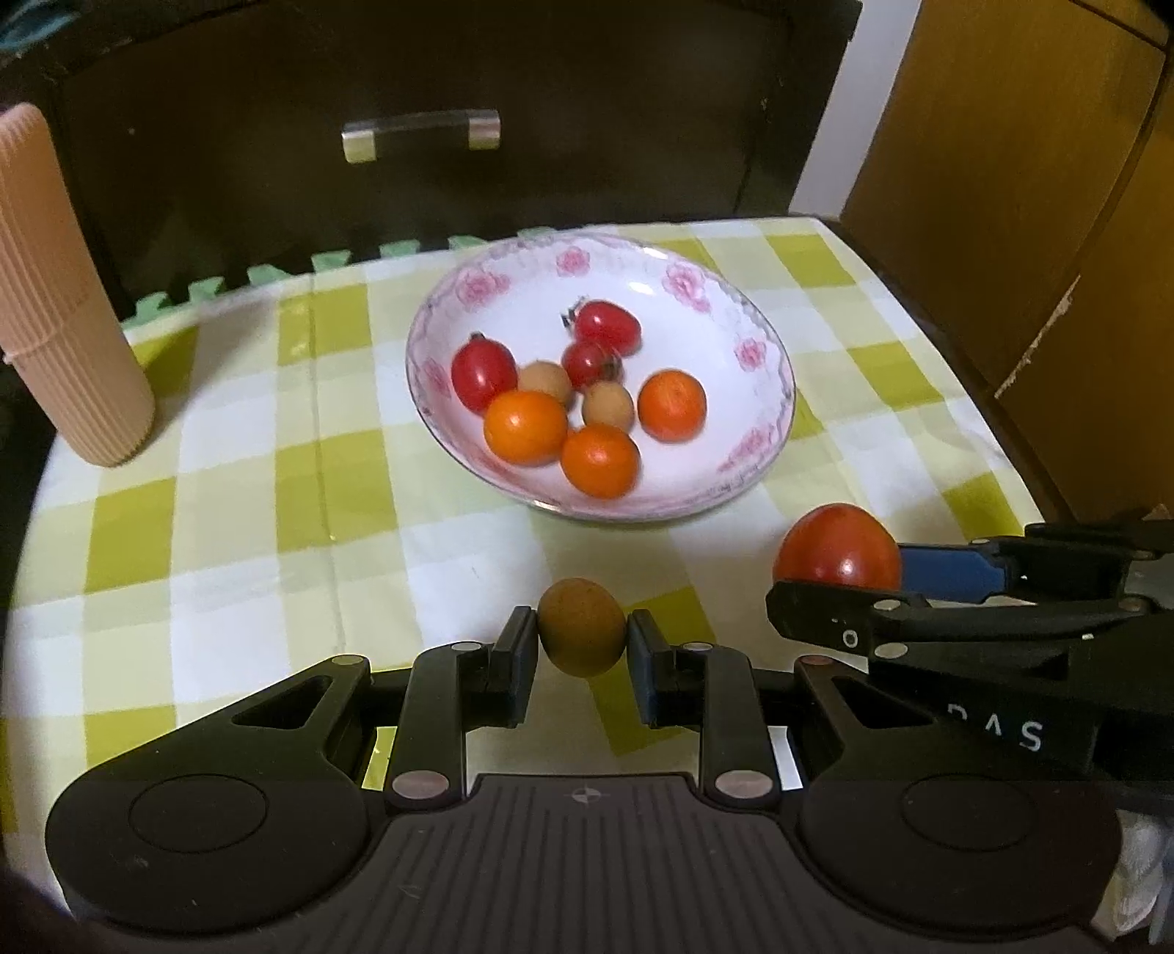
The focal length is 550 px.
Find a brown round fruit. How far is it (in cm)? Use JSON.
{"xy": [580, 617], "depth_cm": 14.6}
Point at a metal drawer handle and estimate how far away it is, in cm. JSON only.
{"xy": [475, 130], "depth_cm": 25.9}
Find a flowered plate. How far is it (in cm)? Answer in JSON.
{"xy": [511, 293], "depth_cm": 28.6}
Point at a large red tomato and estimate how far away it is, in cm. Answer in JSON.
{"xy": [841, 544], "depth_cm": 15.4}
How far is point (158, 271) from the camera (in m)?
0.27
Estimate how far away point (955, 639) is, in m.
0.10
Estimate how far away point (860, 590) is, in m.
0.13
